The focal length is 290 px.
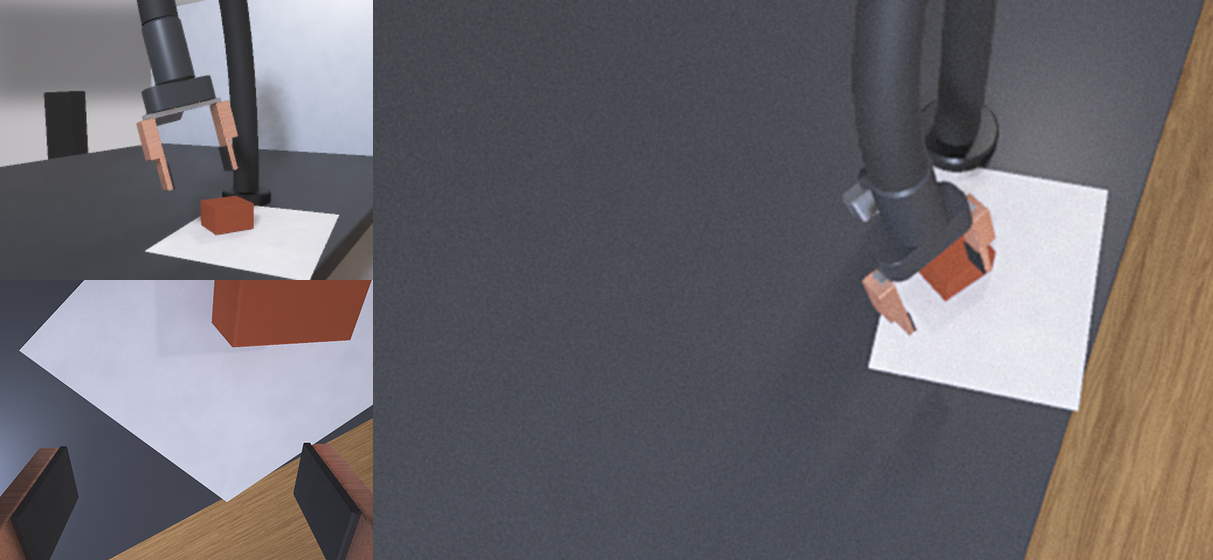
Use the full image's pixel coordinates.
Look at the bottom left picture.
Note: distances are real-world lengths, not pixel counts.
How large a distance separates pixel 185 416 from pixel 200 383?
2.6cm

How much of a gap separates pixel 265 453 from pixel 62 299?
179mm

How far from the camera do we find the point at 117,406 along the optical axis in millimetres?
184

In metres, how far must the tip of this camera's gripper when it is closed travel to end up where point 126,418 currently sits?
0.097

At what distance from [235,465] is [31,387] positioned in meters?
0.158

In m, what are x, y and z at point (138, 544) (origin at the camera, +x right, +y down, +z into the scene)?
(-0.229, 0.599, 1.394)

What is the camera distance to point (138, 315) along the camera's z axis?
0.155 meters

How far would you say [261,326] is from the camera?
12.9 centimetres

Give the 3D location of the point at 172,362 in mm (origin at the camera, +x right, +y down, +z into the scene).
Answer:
(-9, -34, 174)

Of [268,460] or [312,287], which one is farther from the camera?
[268,460]

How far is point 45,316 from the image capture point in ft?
0.482

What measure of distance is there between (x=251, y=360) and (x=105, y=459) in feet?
0.402

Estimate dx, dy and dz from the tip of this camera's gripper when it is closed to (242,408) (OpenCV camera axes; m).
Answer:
(0.040, -0.026, 0.101)

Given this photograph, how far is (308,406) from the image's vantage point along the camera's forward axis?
21.6cm

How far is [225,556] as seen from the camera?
1621 millimetres

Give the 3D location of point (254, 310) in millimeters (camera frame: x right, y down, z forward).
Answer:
(29, -47, 124)

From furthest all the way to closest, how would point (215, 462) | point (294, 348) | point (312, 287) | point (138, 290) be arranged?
1. point (215, 462)
2. point (294, 348)
3. point (138, 290)
4. point (312, 287)

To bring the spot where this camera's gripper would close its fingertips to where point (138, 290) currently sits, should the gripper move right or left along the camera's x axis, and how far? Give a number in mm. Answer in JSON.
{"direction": "left", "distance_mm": 24}

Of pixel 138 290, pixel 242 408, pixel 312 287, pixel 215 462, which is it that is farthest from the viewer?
pixel 215 462

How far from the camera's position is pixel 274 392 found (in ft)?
0.664

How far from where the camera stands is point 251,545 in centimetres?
160.9

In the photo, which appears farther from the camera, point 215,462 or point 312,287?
point 215,462

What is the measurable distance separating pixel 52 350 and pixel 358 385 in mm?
207

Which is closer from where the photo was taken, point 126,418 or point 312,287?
point 312,287

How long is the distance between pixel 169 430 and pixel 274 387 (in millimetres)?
78

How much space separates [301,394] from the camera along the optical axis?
20.8 centimetres
